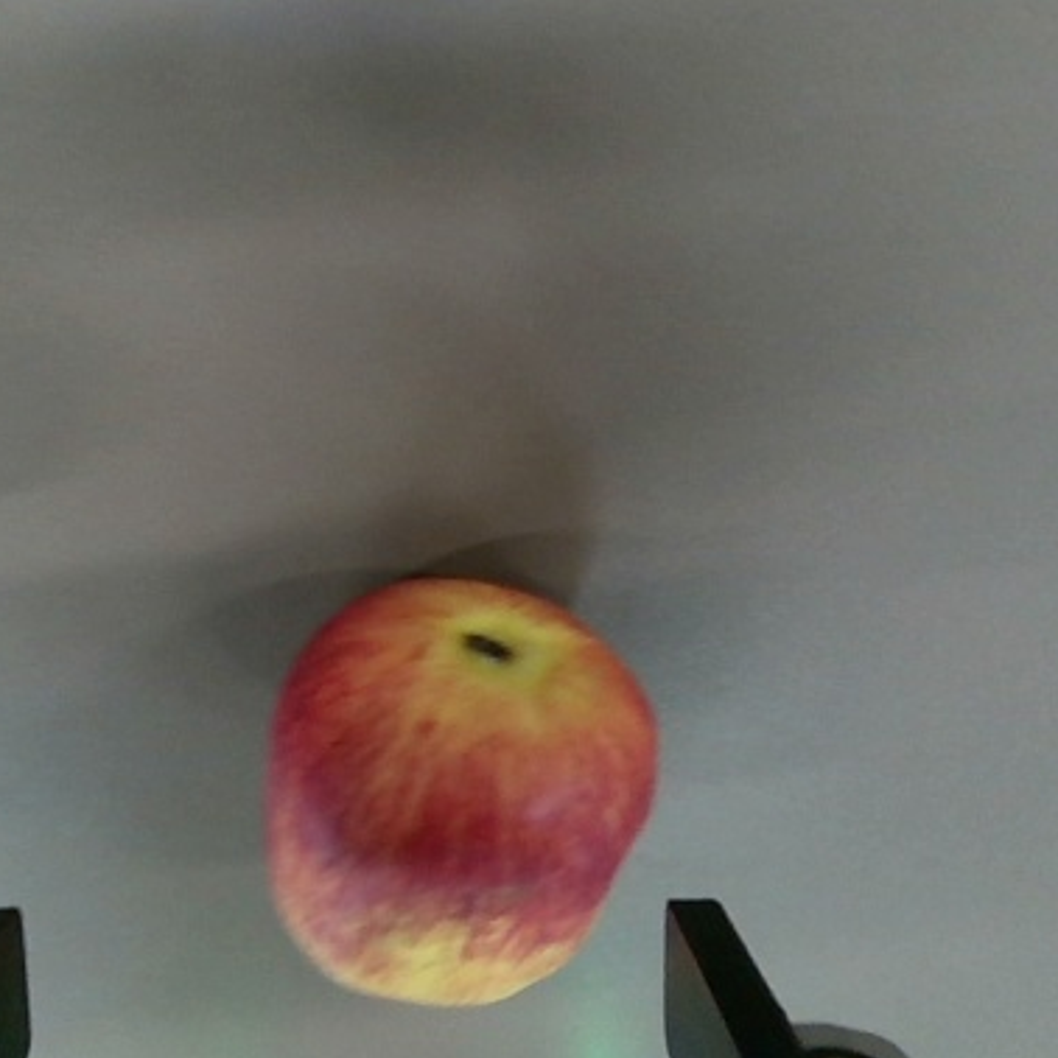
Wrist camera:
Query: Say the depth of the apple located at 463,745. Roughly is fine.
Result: 7 in
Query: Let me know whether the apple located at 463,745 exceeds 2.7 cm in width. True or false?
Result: true
